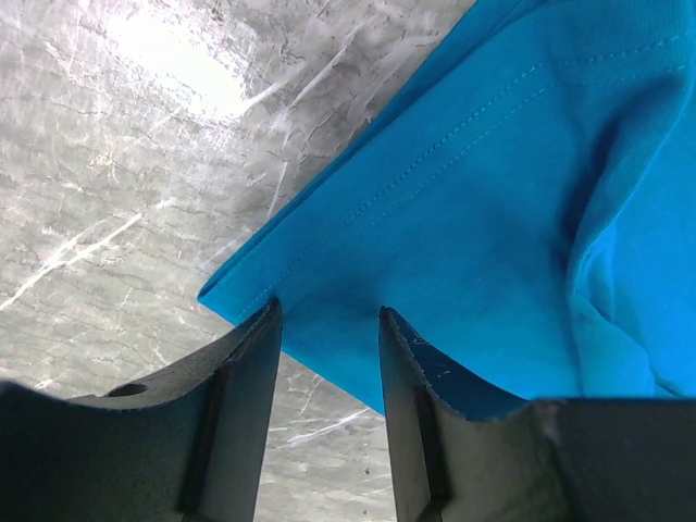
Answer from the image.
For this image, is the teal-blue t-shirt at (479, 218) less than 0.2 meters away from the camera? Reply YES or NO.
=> YES.
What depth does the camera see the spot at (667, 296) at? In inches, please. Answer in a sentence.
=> The camera is separated from the spot at (667, 296) by 6.4 inches.
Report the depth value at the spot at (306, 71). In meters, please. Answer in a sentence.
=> The range from the camera to the spot at (306, 71) is 0.116 meters.
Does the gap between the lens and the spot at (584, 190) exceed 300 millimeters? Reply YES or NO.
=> NO.
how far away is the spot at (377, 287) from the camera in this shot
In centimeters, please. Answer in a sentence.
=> Along the camera's viewing axis, the spot at (377, 287) is 15.6 centimeters out.
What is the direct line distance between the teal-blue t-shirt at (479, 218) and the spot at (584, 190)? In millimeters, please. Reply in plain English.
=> Straight-line distance, the teal-blue t-shirt at (479, 218) to the spot at (584, 190): 34 millimeters.
